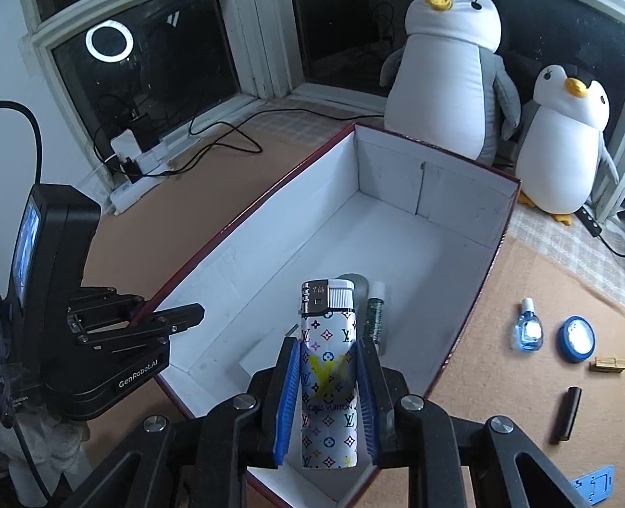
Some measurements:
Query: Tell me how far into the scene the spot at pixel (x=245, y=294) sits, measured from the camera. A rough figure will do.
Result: 29 centimetres
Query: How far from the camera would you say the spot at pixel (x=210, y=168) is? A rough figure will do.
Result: 48 centimetres
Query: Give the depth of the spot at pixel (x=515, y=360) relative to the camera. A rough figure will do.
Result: 22 centimetres
